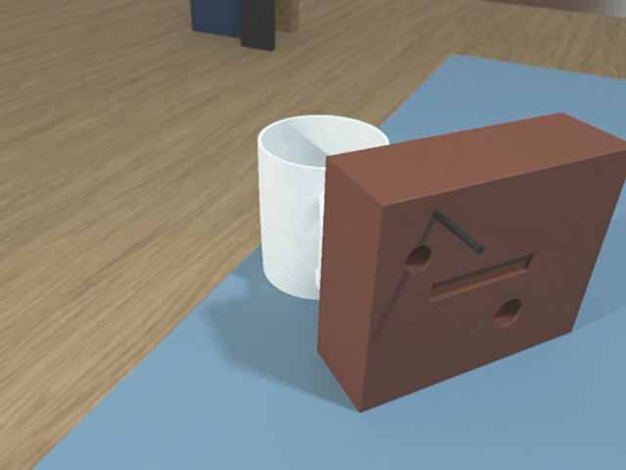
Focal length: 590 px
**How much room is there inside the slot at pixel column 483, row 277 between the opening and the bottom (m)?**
Roughly 0.004 meters

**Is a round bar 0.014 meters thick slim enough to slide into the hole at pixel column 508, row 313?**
Yes

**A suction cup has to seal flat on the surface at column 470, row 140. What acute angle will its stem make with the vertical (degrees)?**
Roughly 0°

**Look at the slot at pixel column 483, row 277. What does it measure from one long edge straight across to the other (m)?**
Roughly 0.013 meters

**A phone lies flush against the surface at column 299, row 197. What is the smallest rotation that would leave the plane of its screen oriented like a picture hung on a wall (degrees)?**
Roughly 0°

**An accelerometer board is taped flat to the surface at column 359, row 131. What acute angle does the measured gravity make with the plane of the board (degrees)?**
Roughly 0°

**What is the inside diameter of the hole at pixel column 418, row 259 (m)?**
Roughly 0.017 meters

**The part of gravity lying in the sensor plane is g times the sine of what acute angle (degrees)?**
Roughly 57°

